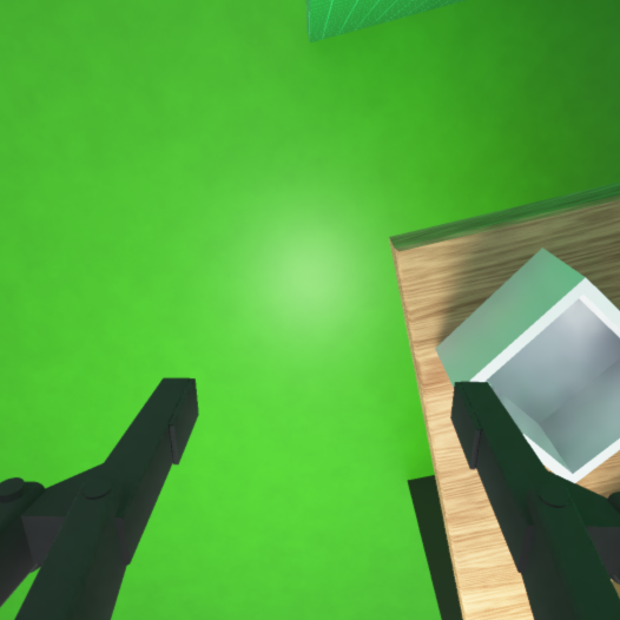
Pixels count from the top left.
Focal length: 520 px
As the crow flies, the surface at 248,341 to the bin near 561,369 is 882 mm.
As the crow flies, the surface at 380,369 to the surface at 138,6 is 858 mm.
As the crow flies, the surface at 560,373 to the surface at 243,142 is 807 mm.
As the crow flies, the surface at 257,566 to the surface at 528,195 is 1171 mm.
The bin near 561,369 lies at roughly 341 mm from the camera.
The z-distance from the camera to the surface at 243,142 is 1000 mm.
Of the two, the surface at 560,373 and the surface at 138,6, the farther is the surface at 138,6.
